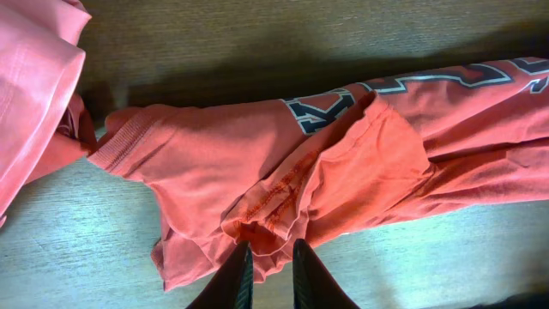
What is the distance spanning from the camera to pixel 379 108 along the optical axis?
0.18m

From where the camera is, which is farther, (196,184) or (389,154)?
(389,154)

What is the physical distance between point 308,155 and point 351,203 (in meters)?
0.07

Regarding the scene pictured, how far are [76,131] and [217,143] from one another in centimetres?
10.1

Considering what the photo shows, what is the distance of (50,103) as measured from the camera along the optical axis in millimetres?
142

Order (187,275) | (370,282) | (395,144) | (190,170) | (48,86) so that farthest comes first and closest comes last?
(370,282), (187,275), (395,144), (190,170), (48,86)

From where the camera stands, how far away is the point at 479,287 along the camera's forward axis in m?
0.38

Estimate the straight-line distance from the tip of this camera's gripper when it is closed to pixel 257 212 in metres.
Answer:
0.10

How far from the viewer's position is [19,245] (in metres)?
0.25

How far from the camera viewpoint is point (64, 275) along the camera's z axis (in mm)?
270

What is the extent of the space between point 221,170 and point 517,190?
0.27m

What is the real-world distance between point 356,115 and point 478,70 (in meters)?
0.11

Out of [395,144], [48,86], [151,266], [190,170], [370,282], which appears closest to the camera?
[48,86]

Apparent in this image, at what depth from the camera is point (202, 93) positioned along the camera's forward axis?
21.0 centimetres

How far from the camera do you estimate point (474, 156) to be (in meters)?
0.25

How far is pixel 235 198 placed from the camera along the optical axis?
7.72 inches

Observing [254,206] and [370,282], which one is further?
[370,282]

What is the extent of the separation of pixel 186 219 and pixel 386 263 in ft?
0.80

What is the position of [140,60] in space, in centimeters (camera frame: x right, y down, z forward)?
(-9.5, -6.6, 19.4)

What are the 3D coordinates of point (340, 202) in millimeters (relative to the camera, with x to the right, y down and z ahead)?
(53, 39, 228)

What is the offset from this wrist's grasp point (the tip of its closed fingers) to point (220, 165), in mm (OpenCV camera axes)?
(-35, -27, 86)

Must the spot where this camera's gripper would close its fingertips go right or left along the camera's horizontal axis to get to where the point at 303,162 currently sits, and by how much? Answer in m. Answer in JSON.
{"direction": "right", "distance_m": 0.020}

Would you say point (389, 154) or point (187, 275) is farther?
point (187, 275)

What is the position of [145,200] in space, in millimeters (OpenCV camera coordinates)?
(-114, 40, 244)

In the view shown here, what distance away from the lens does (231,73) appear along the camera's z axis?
8.09 inches

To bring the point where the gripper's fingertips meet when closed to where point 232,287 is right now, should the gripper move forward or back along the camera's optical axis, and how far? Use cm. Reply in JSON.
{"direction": "back", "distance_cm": 2.5}

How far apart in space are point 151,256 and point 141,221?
0.04 metres
